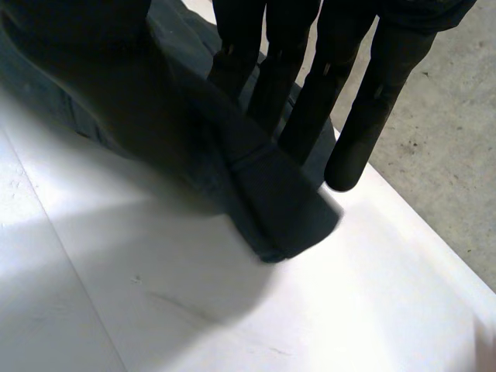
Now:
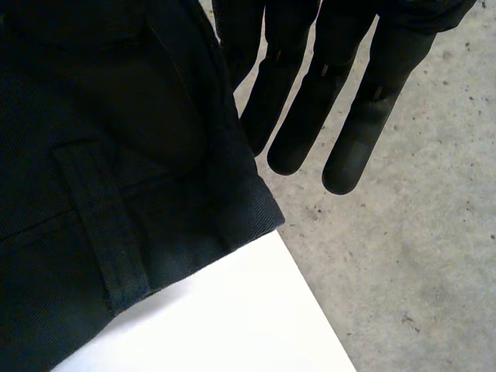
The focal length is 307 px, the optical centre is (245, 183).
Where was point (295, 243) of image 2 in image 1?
[397, 179]
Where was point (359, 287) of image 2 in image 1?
[471, 205]
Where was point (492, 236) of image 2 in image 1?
out of view
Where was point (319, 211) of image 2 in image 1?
[415, 144]
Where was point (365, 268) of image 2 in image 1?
[474, 187]
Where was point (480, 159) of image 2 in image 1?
out of view
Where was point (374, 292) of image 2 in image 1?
[489, 207]
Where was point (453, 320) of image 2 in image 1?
out of view
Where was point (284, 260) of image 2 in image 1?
[390, 193]
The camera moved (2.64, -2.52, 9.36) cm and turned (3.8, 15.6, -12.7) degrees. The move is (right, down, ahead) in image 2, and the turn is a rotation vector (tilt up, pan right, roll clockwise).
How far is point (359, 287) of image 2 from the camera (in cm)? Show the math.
In image 1: (471, 205)
Lens distortion: small
Without the rotation = (471, 205) rotated by (-3.8, -15.6, 12.7) degrees = (353, 256)
Shift in y = 256 - 287 = -31 px
Pixels from centre = 256 - 183 = 73 px
Depth = (focal length · move down - pixels from centre · move ahead) / shift = (307 · (-2.52) - 73 · 9.36) / (-31) = (-773.64 - 683.28) / (-31) = -1456.92 / (-31) = 47.0 cm
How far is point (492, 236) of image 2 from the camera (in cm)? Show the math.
In image 1: out of view, so can't triangulate
Depth ≈ 41.1 cm
